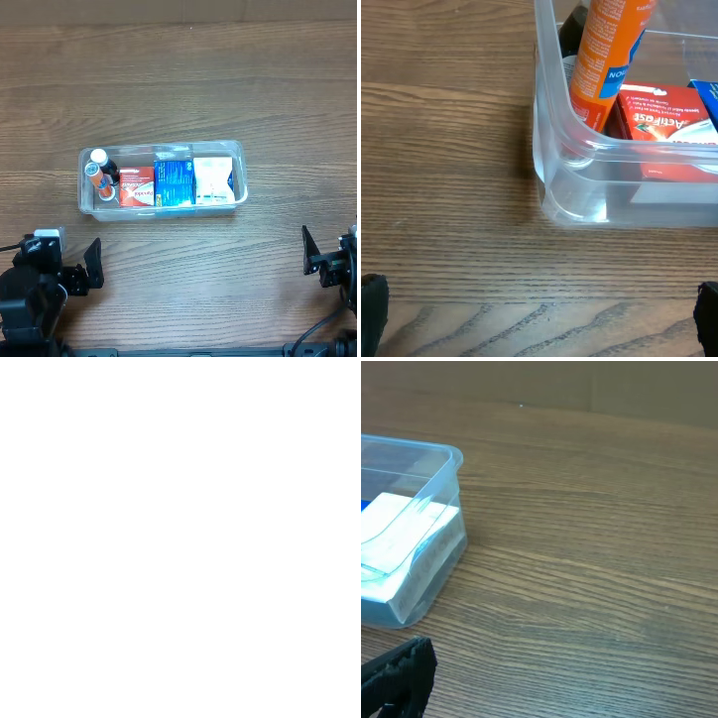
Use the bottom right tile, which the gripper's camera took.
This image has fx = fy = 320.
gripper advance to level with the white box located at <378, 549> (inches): 4.6
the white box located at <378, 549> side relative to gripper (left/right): left
